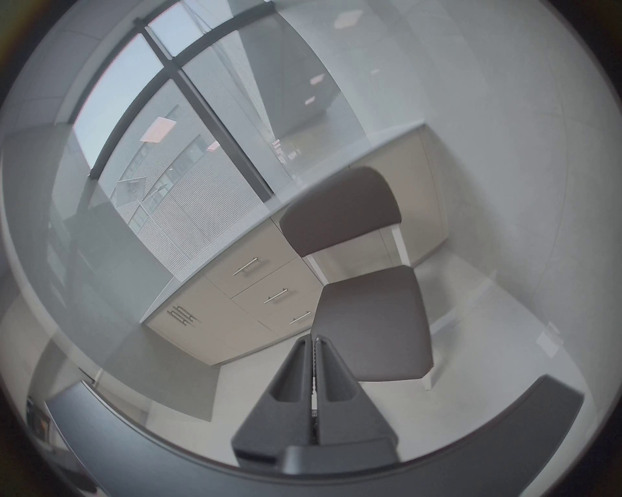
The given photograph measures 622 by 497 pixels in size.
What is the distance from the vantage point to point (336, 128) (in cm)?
95.9

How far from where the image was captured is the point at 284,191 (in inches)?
34.38

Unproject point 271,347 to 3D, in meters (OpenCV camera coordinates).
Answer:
(-0.298, 0.743, 1.130)

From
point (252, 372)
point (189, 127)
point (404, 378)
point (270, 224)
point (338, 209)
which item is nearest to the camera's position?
point (404, 378)

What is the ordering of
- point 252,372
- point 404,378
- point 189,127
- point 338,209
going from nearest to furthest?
point 404,378 → point 338,209 → point 189,127 → point 252,372

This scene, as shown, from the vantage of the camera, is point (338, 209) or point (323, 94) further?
point (323, 94)

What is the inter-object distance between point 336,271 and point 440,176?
714 millimetres

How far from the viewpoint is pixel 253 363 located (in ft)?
3.552

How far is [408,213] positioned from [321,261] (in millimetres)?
485

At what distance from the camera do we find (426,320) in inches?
14.53

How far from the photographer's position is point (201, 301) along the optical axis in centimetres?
79.9

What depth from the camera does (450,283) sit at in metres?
0.769

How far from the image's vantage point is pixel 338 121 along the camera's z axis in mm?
940

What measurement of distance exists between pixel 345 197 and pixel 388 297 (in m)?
0.333

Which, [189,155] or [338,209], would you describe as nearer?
[338,209]

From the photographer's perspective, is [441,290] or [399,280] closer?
[399,280]

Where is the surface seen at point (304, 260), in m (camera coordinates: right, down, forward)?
(-0.029, 0.057, 0.776)

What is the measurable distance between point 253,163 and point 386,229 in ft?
2.891

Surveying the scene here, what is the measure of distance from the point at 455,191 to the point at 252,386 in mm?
1674

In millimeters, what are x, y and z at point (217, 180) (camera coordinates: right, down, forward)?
(-613, -450, 971)

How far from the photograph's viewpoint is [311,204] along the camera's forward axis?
1.659ft

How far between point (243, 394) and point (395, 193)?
5.047 feet

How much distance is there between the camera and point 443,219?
779mm
